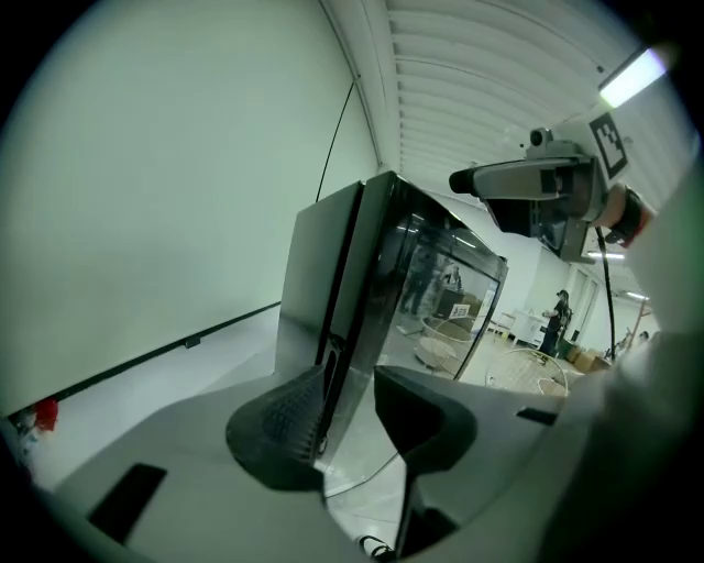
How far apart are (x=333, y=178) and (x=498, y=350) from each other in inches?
141.28

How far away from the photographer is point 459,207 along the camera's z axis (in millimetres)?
3035

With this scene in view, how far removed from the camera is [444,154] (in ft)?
6.76

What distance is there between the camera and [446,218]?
0.460 ft

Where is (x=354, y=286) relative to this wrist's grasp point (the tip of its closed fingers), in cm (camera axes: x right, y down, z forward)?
(-0.5, -5.1, 1.7)

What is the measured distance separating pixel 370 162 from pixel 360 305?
104.68 inches

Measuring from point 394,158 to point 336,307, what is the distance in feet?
10.71

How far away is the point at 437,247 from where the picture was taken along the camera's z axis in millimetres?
148

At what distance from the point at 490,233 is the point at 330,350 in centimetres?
427.0

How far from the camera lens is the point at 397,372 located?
88 millimetres

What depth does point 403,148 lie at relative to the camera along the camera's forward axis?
91.17 inches

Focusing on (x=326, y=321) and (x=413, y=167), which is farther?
(x=413, y=167)

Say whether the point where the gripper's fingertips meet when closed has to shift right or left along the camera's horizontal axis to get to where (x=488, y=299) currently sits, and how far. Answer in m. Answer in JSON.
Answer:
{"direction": "right", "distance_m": 0.263}

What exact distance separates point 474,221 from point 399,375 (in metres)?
4.17

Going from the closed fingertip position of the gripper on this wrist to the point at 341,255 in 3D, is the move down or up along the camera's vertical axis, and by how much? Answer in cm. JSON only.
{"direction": "up", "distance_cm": 8.0}

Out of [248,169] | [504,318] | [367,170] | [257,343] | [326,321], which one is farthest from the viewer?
[504,318]

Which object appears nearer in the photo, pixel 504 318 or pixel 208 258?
pixel 208 258

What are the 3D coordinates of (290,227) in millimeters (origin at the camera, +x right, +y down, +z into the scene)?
(-383, -366, 1006)

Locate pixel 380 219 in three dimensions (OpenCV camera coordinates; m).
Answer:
(0.021, -0.047, 0.114)

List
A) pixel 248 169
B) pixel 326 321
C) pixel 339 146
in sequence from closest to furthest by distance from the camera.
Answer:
pixel 326 321 → pixel 248 169 → pixel 339 146

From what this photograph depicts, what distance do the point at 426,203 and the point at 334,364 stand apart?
162 mm

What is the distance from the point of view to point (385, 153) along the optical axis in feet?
7.25

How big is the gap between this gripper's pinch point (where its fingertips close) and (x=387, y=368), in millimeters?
22

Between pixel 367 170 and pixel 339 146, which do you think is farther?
pixel 367 170

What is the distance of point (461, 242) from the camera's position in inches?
6.53

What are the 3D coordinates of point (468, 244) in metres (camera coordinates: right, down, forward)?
(0.142, -0.047, 0.174)

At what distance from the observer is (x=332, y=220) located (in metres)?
0.18
